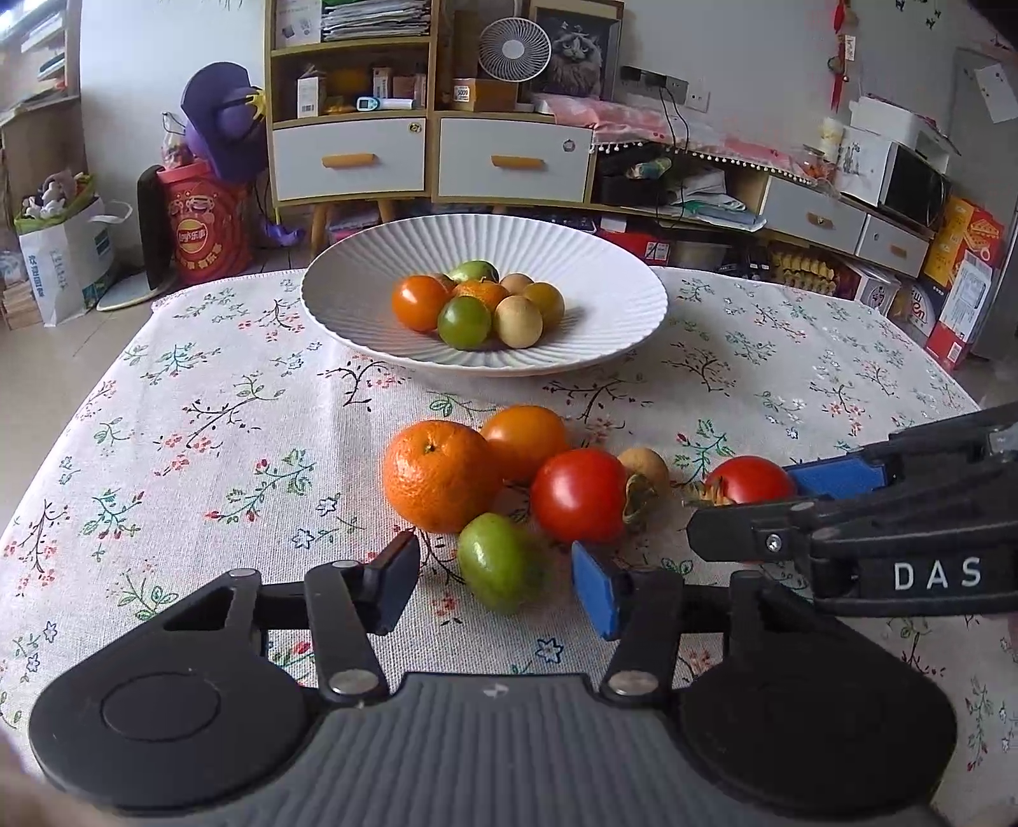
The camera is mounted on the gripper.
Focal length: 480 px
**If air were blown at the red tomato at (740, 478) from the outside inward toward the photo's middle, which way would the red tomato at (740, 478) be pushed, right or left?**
left

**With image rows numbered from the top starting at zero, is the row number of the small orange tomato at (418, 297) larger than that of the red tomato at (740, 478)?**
no

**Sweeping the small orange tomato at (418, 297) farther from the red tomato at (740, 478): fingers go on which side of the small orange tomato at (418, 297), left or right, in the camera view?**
right

